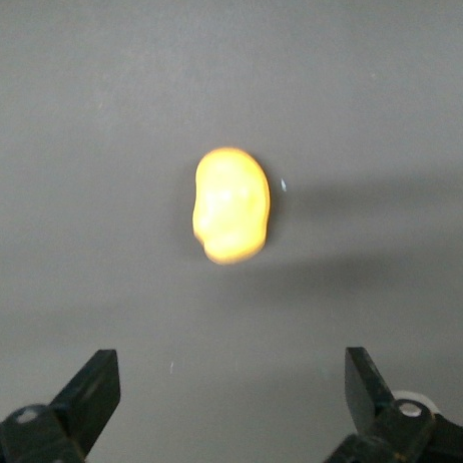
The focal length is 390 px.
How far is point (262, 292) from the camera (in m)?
0.38
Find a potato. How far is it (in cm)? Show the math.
Location: (230, 218)
Endpoints: (195, 203), (270, 209)
Size in the image = sqrt((270 - 195)^2 + (209 - 203)^2) = 75 px
Actual size: about 6.2 cm
Depth = focal length * actual size / size in the image = 390 * 6.2 / 75 = 32.2 cm
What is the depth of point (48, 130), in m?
0.34
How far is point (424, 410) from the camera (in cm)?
10.5
